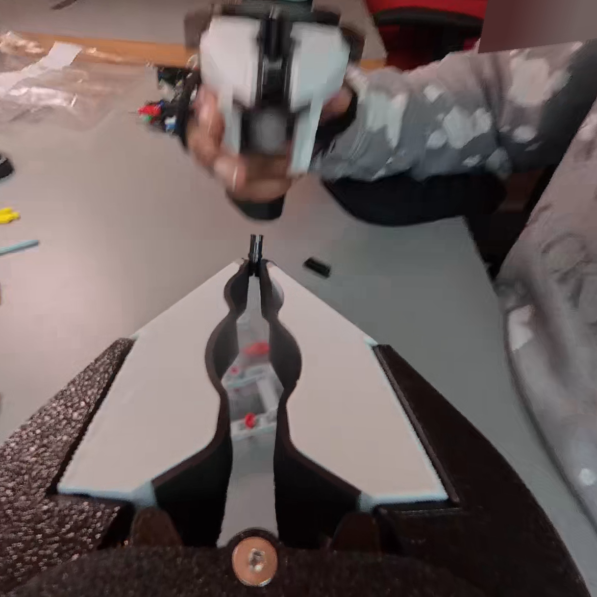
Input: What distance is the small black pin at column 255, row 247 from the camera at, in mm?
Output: 142 millimeters
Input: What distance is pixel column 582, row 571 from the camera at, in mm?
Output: 205 millimeters
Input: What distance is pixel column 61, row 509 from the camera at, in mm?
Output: 57 millimeters
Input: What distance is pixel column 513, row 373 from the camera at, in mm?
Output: 285 millimeters
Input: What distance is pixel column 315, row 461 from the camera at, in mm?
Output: 69 millimeters
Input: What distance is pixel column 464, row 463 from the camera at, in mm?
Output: 71 millimeters
